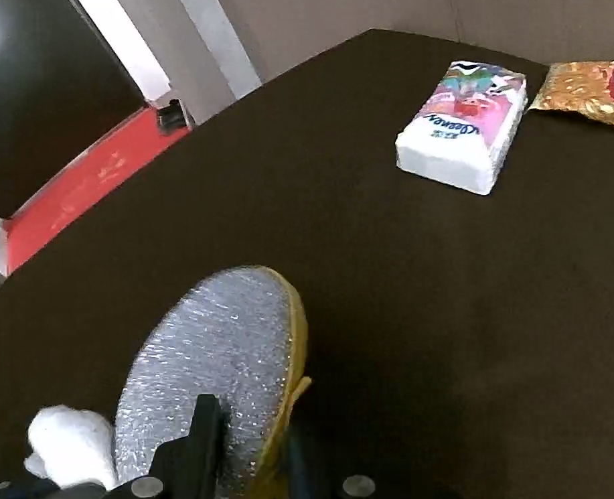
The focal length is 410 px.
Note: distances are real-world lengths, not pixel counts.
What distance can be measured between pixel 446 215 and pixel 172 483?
6.66 inches

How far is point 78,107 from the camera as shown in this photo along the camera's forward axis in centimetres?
179.7

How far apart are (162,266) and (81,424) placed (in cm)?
11.3

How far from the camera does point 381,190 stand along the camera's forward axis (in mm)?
220

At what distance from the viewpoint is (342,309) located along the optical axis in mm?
176

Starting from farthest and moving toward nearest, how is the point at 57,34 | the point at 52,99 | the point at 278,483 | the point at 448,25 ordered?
the point at 52,99, the point at 57,34, the point at 448,25, the point at 278,483

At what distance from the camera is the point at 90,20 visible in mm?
1582

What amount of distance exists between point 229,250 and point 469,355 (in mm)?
136

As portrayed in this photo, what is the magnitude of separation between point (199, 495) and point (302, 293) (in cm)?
12.3

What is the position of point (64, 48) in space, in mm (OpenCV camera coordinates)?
(-1132, -1042, 1600)

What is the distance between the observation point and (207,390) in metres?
0.115

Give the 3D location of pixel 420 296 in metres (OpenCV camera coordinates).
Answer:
(0.048, 0.019, 0.169)

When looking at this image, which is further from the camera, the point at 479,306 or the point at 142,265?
the point at 142,265

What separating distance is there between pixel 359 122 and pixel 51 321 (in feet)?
0.819

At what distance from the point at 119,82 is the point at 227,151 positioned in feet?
6.422

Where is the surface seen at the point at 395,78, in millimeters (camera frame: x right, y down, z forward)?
(74, -139, 309)

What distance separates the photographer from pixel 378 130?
26.2 cm

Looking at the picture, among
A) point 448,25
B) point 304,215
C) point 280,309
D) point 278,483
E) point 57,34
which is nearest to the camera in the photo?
point 278,483

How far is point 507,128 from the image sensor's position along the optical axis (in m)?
0.200

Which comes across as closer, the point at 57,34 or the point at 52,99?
the point at 57,34

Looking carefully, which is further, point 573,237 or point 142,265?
point 142,265

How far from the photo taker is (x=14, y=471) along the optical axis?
161 mm

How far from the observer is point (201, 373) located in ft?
0.397
